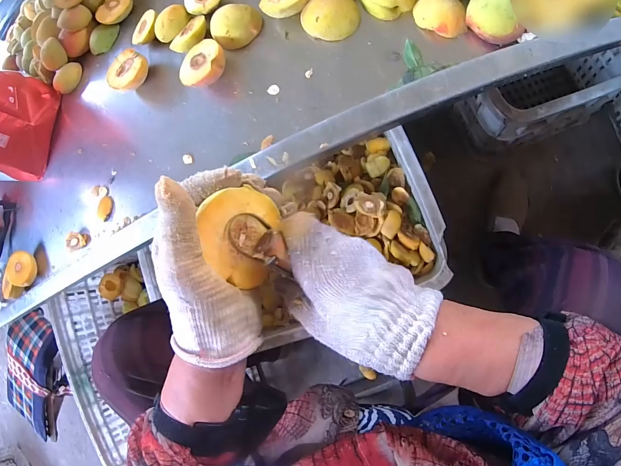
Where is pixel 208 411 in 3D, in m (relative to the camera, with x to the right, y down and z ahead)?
(-0.073, 0.130, 0.224)

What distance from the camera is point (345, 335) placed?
0.703ft

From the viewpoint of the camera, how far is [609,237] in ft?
1.783

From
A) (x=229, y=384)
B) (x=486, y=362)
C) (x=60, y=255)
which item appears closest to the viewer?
(x=486, y=362)

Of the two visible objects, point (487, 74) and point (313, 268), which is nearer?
point (313, 268)

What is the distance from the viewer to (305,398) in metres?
0.386

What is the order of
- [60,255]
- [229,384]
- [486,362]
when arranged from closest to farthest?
[486,362] → [229,384] → [60,255]

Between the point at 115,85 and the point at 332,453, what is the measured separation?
48.0cm

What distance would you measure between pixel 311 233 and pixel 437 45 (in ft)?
0.838

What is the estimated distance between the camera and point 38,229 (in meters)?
0.472

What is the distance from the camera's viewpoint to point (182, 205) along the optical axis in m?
0.188

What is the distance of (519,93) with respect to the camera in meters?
0.634

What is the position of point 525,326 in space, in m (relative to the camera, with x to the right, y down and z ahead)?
(0.149, 0.062, 0.203)

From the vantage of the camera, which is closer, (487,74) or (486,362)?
(486,362)

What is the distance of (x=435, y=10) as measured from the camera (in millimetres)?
289

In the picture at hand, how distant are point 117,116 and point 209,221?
0.338m

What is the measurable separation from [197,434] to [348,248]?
0.179m

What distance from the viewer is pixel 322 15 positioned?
31.3 centimetres

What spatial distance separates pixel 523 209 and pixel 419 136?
263mm

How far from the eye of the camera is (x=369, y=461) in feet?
0.722

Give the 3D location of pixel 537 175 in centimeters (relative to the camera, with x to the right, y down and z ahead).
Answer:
(47.6, -12.2, 61.4)

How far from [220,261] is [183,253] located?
0.118ft
